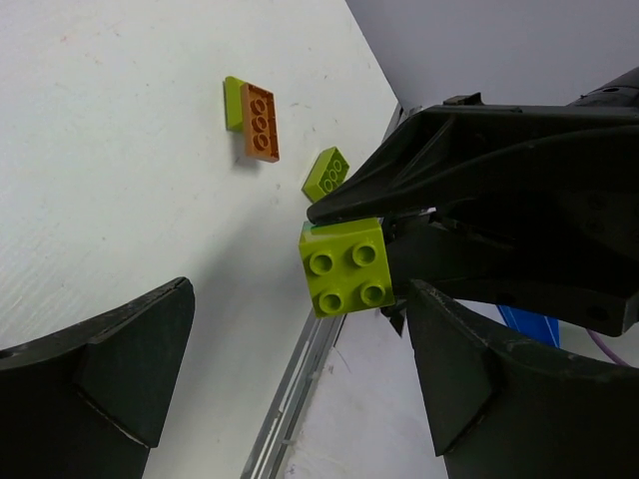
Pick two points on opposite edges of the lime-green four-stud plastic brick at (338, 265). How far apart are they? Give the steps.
Actual size ≈ 3.2 cm
Opposite edges: (304, 272), (387, 256)
Apparent size = √((387 − 304)² + (272 − 256)²) = 85 px
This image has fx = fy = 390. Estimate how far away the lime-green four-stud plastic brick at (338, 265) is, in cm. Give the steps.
Distance = focal length × actual size ÷ apparent size = 390 × 3.2 ÷ 85 = 14.7 cm
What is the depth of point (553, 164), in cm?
13.4
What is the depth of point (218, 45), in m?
0.35
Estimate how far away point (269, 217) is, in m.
0.38
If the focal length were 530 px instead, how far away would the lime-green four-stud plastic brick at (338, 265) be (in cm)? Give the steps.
Distance = focal length × actual size ÷ apparent size = 530 × 3.2 ÷ 85 = 20.0 cm
